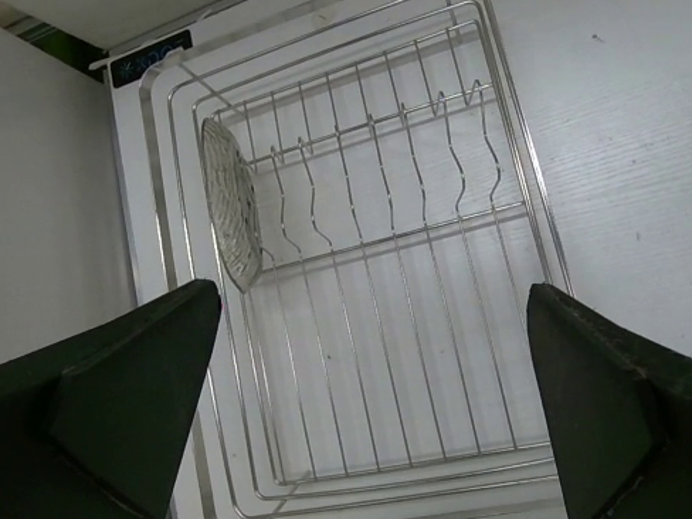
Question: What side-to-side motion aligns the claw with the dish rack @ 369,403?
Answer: 0.014m to the left or so.

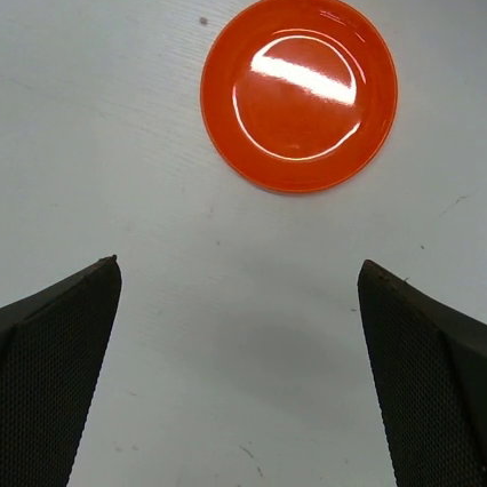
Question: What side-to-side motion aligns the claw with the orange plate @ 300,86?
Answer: 0.039m to the right or so.

